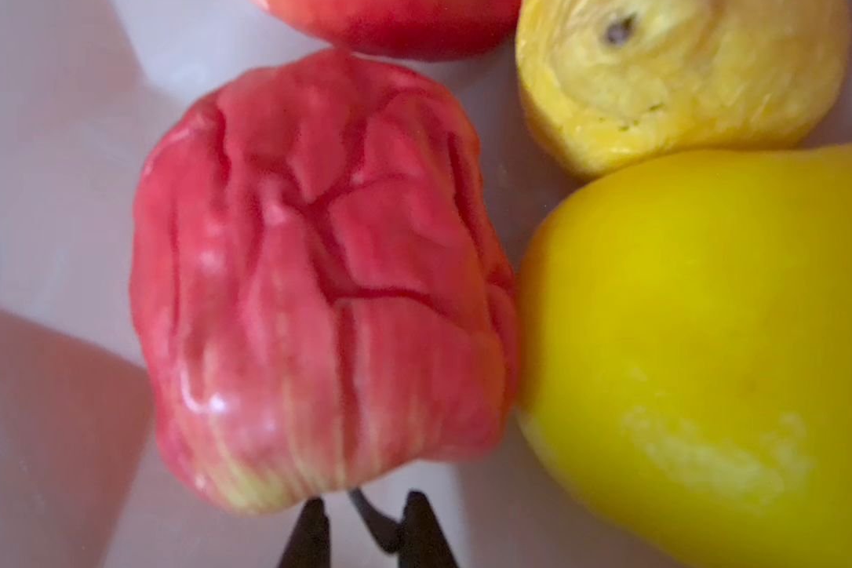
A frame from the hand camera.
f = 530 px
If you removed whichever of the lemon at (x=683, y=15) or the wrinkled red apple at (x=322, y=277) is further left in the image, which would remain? the lemon
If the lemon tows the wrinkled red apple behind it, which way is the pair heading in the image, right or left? right
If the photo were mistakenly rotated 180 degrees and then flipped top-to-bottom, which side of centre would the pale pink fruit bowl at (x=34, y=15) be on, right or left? right
